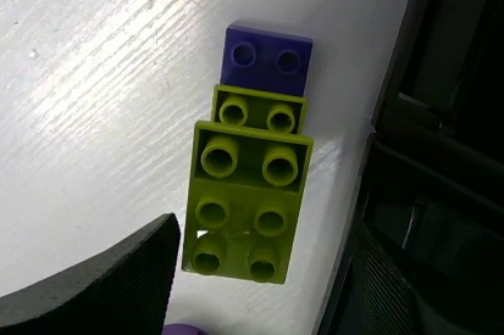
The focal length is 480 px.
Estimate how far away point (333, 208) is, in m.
0.207
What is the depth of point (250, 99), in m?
0.160
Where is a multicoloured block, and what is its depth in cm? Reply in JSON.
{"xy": [249, 171], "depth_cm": 13.1}
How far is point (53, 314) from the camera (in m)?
0.074
